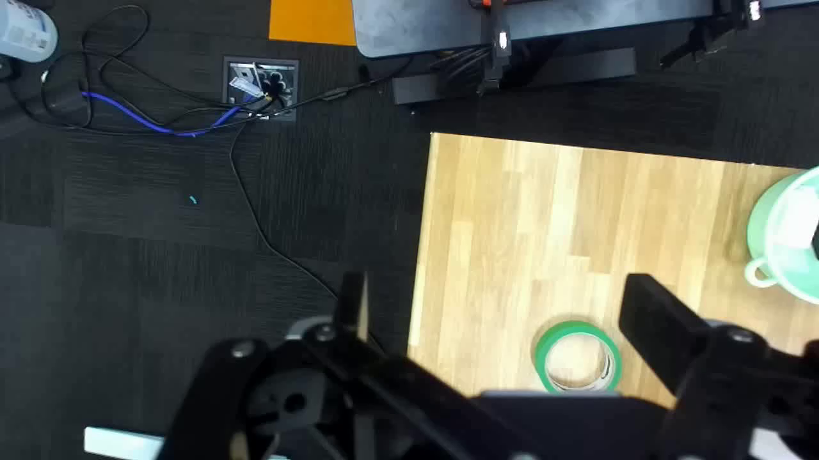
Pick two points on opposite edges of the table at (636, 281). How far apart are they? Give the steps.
Real size ≈ 45.7 cm
Edge pixels: (417, 260), (792, 296)
Size in the image = √((792 − 417)² + (296 − 260)²) = 377 px
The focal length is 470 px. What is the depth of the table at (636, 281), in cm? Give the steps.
Distance from the camera = focal length × real size / size in the image = 470 × 45.7 / 377 = 57.0 cm
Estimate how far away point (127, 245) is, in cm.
145.5
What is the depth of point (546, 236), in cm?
58.6
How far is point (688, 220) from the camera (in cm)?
56.9
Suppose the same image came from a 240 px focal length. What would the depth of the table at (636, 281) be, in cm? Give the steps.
Distance from the camera = focal length × real size / size in the image = 240 × 45.7 / 377 = 29.1 cm
